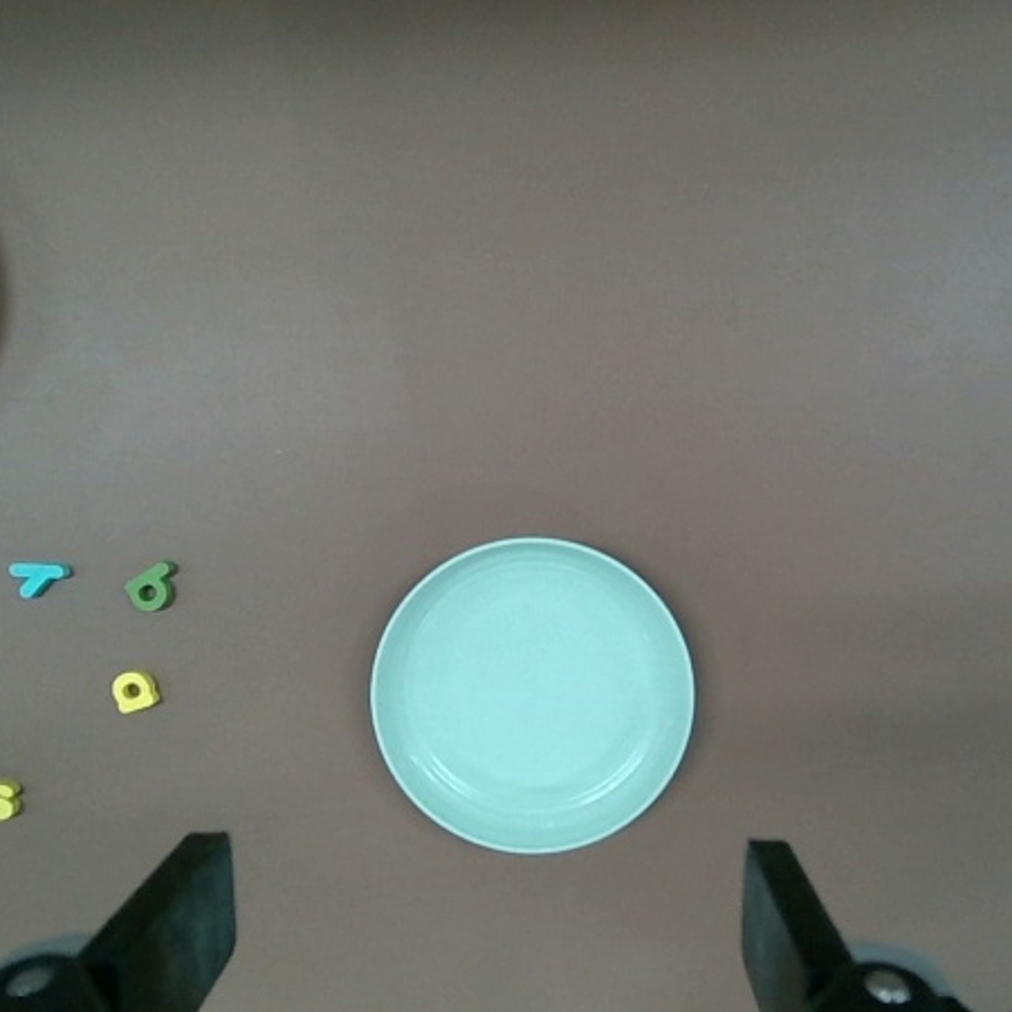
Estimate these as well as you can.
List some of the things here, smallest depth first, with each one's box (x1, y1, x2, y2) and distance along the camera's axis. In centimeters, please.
1. turquoise plate: [370, 539, 693, 853]; 55.2 cm
2. yellow letter: [112, 671, 159, 714]; 56.5 cm

